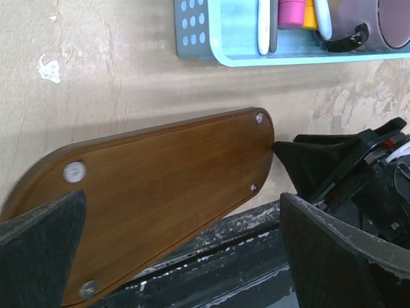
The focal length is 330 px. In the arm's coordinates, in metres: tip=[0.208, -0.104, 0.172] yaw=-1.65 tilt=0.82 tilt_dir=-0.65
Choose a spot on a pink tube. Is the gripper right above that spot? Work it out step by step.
Pink tube: at (293, 3)
Going straight down, the gripper lands at: (103, 148)
Error right in the image ≈ 0.202 m
Error up in the image ≈ 0.136 m
Image right, in the arm's axes = (cos(yaw), sin(yaw)) = (cos(-1.65), sin(-1.65)) = (-0.079, -0.997)
Image up, in the arm's axes = (-sin(yaw), cos(yaw)) = (0.997, -0.079)
Move = error right * image right + error up * image up = 0.202 * (-0.079, -0.997) + 0.136 * (0.997, -0.079) = (0.120, -0.212) m
Goal = tip + move = (0.208, -0.104) + (0.120, -0.212) = (0.328, -0.316) m
Length of the move = sqrt(0.120^2 + (-0.212)^2) = 0.244 m
Lined up (within 0.02 m)? 0.244 >= 0.02, so no
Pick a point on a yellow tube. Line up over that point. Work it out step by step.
Yellow tube: at (311, 14)
Going straight down, the gripper lands at: (103, 148)
Error right in the image ≈ 0.231 m
Error up in the image ≈ 0.129 m
Image right, in the arm's axes = (cos(yaw), sin(yaw)) = (cos(-1.65), sin(-1.65)) = (-0.079, -0.997)
Image up, in the arm's axes = (-sin(yaw), cos(yaw)) = (0.997, -0.079)
Move = error right * image right + error up * image up = 0.231 * (-0.079, -0.997) + 0.129 * (0.997, -0.079) = (0.110, -0.240) m
Goal = tip + move = (0.208, -0.104) + (0.110, -0.240) = (0.318, -0.344) m
Length of the move = sqrt(0.110^2 + (-0.240)^2) = 0.264 m
Lined up to begin with (within 0.02 m)? 0.264 >= 0.02, so no
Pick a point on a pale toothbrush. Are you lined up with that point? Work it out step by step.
Pale toothbrush: at (262, 14)
Going straight down, the gripper lands at: (103, 148)
Error right in the image ≈ 0.177 m
Error up in the image ≈ 0.125 m
Image right, in the arm's axes = (cos(yaw), sin(yaw)) = (cos(-1.65), sin(-1.65)) = (-0.079, -0.997)
Image up, in the arm's axes = (-sin(yaw), cos(yaw)) = (0.997, -0.079)
Move = error right * image right + error up * image up = 0.177 * (-0.079, -0.997) + 0.125 * (0.997, -0.079) = (0.111, -0.186) m
Goal = tip + move = (0.208, -0.104) + (0.111, -0.186) = (0.319, -0.290) m
Length of the move = sqrt(0.111^2 + (-0.186)^2) = 0.217 m
Lined up (within 0.02 m)? 0.217 >= 0.02, so no
